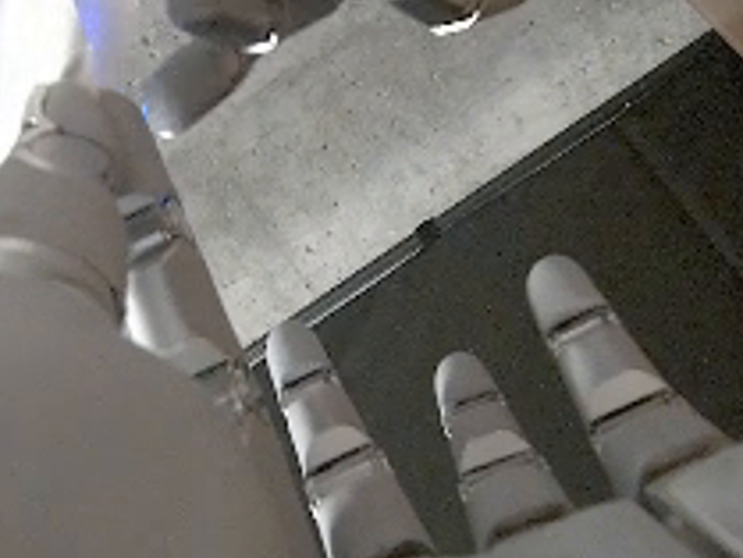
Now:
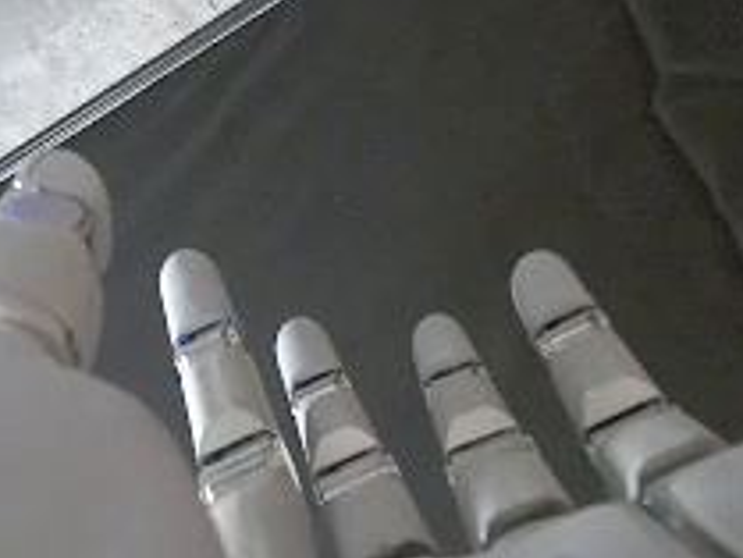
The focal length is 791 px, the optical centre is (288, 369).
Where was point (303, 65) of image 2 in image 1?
[403, 342]
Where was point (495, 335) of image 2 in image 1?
out of view
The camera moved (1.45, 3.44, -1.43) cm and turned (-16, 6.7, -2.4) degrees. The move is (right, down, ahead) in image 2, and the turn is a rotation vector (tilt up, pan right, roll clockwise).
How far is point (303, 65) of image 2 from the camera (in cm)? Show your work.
In image 1: (403, 342)
Lens distortion: small, but non-square pixels can throw off triangulation
Depth ≈ 79.2 cm
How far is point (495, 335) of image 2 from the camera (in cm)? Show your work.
In image 1: out of view, so can't triangulate
Depth ≈ 54.5 cm
